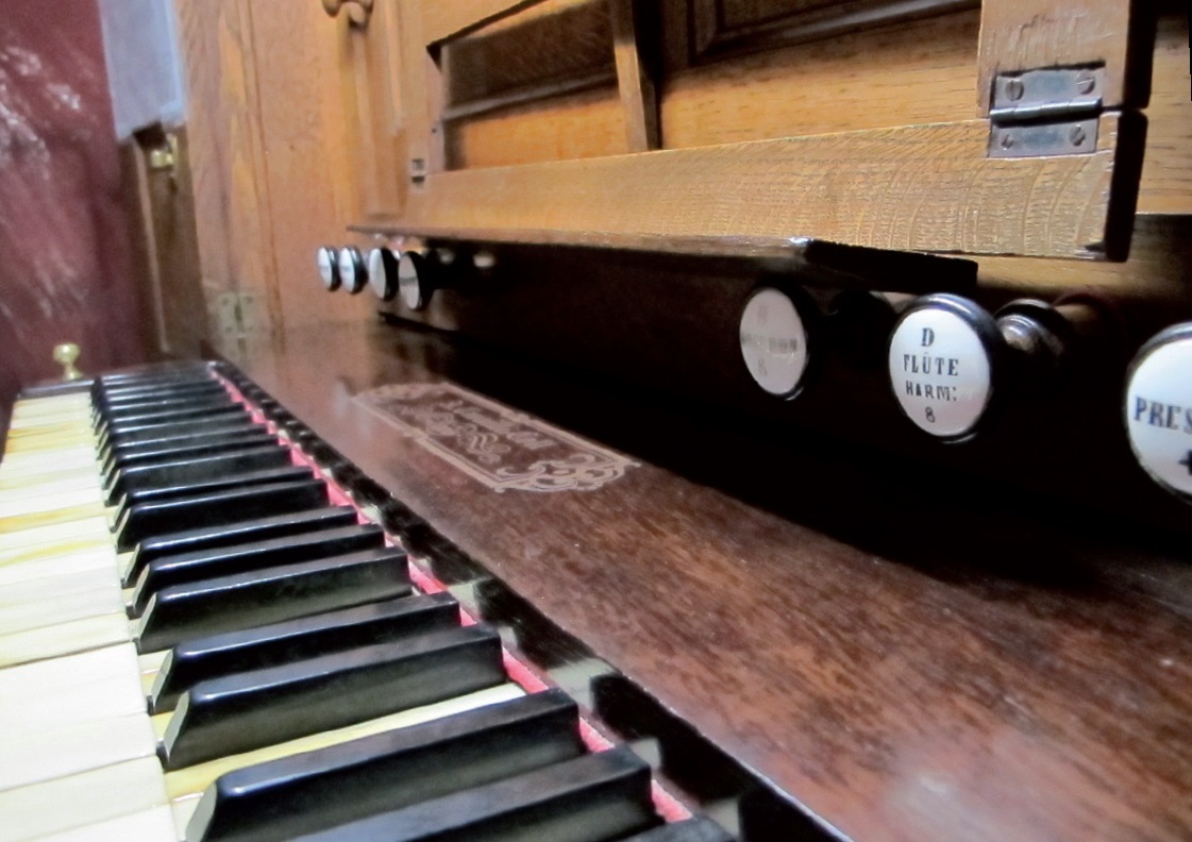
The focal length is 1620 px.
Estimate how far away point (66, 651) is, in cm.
44.5
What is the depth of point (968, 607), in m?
0.394
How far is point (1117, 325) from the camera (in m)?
0.397
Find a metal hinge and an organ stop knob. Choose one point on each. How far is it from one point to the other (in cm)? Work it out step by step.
Metal hinge: at (1045, 112), depth ≈ 37.4 cm
Organ stop knob: at (984, 356), depth ≈ 36.7 cm
Offset in the image plane ≈ 5.9 cm
Depth offset = 37.4 - 36.7 = 0.7 cm
Total distance = sqrt(offset in the image plane^2 + depth offset^2) = sqrt(5.9^2 + 0.7^2) = 5.9 cm
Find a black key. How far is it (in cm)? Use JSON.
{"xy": [329, 692], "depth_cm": 39.1}
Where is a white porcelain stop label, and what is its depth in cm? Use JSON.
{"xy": [939, 372], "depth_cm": 37.9}
